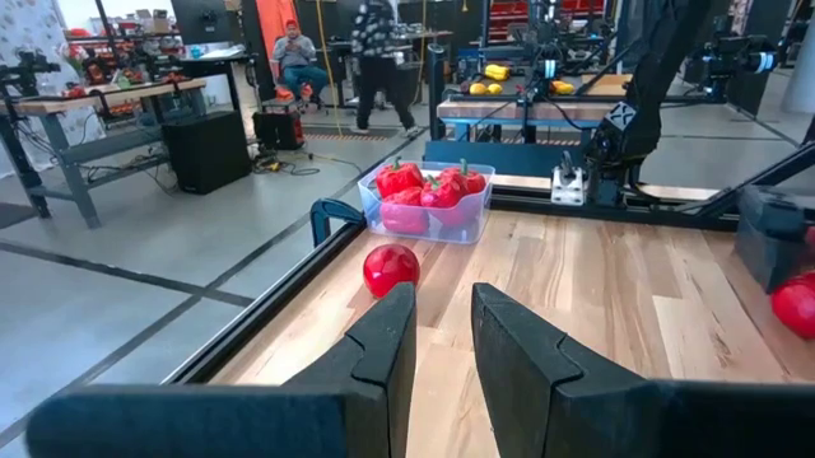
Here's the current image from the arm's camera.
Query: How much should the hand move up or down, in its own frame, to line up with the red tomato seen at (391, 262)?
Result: down: 139 millimeters
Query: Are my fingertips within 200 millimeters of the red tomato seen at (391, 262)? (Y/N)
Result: N
